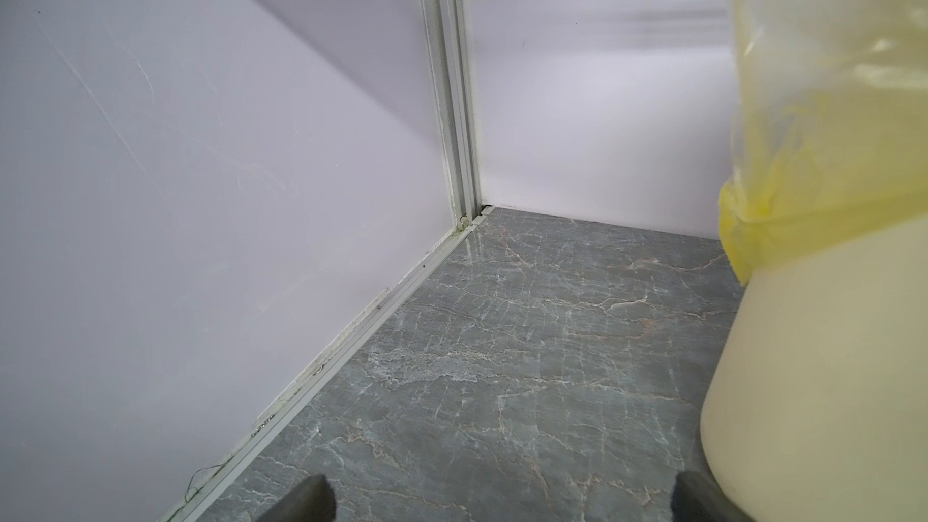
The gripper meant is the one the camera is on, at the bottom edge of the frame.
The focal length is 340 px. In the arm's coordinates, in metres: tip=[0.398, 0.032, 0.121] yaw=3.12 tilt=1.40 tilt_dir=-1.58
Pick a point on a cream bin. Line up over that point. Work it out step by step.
Cream bin: pixel (845, 370)
Spot straight below the gripper: below the image
Error right in the image: about 0.116 m
Error up in the image: about 0.031 m
Image right, in the arm's axes = (cos(yaw), sin(yaw)) = (cos(3.12), sin(3.12)) = (-1.000, 0.022)
Image up, in the arm's axes = (-sin(yaw), cos(yaw)) = (-0.022, -1.000)
Move = error right * image right + error up * image up = 0.116 * (-1.000, 0.022) + 0.031 * (-0.022, -1.000) = (-0.117, -0.028) m
Goal = tip + move = (0.398, 0.032) + (-0.117, -0.028) = (0.281, 0.004) m
Length of the move = sqrt((-0.117)^2 + (-0.028)^2) = 0.120 m
Already lined up (within 0.02 m)? 0.120 >= 0.02, so no
